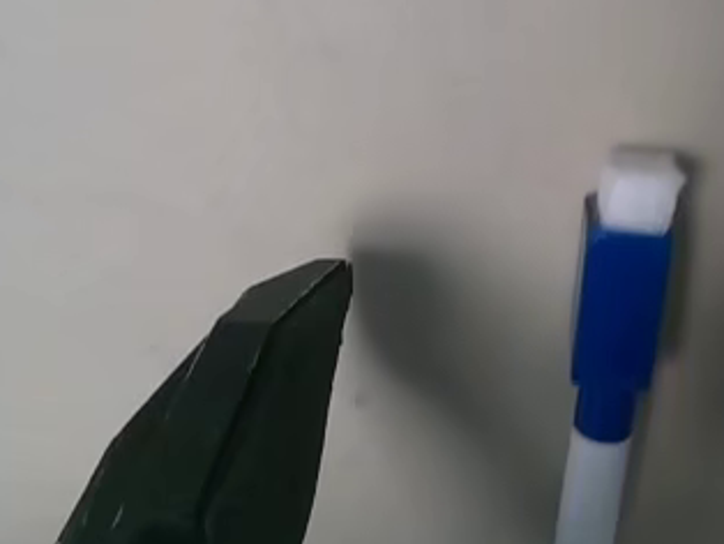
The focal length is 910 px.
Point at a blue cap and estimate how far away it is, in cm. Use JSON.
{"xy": [626, 266], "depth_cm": 11.7}
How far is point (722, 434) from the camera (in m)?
0.136
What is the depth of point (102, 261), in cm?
13.1
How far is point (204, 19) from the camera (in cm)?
11.7
